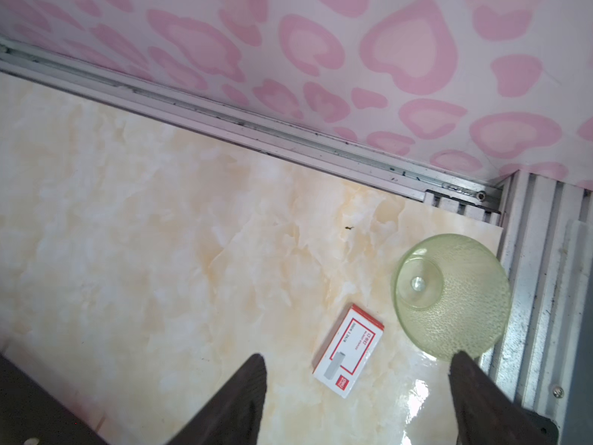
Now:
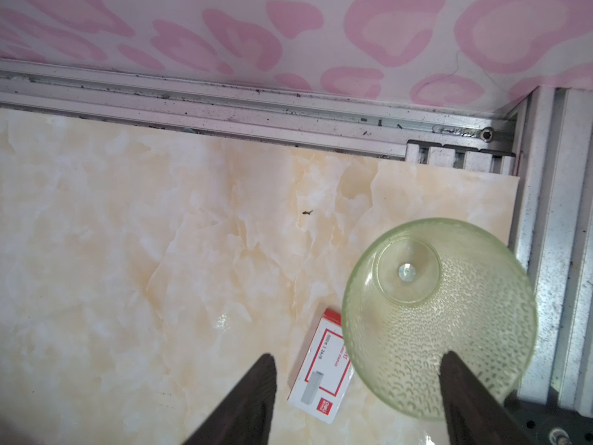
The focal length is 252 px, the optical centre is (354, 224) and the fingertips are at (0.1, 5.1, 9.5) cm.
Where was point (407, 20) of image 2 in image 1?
[441, 116]
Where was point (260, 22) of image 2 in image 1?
[342, 95]
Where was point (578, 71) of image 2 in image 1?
[543, 165]
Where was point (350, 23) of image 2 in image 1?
[404, 110]
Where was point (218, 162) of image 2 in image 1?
[287, 180]
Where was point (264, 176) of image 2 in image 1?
[320, 196]
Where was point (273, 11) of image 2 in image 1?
[354, 92]
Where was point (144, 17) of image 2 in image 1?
[260, 75]
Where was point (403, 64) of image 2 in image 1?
[430, 139]
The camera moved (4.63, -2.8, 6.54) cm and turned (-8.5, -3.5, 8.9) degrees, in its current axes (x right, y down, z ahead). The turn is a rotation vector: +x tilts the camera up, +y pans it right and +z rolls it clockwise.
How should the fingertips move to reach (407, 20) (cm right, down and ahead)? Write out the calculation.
Match in image 1: (441, 116)
Lens distortion: small
With the camera's turn undone = (441, 116) rotated by (8.5, 3.5, -8.9) degrees = (444, 50)
Shift in x = 444 − 407 = 37 px
Pixels from centre = 444 − 354 = 90 px
Depth = (focal length × move right − pixels from centre × move ahead) ÷ shift = (252 × 4.63 − 90 × 6.54) ÷ 37 = (1166.76 − 588.6) ÷ 37 = 578.16 ÷ 37 = 15.6 cm
Right of the camera ≈ 3.3 cm
Down from the camera ≈ -11.8 cm
Offset = (right, down, depth) − fingertips = (3.3, -11.8, 15.6) − (0.1, 5.1, 9.5) = (3.2, -16.9, 6.1) cm
Between the fingers? no
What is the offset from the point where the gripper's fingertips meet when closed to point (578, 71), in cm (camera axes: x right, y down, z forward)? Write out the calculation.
Match in image 1: (543, 165)
Lens distortion: small, but non-square pixels can throw off triangulation
Estimated depth ≈ 16.9 cm
Right of the camera ≈ 15.0 cm
Down from the camera ≈ -9.6 cm
Offset = (right, down, depth) − fingertips = (15.0, -9.6, 16.9) − (0.1, 5.1, 9.5) = (14.9, -14.7, 7.4) cm
Between the fingers? no
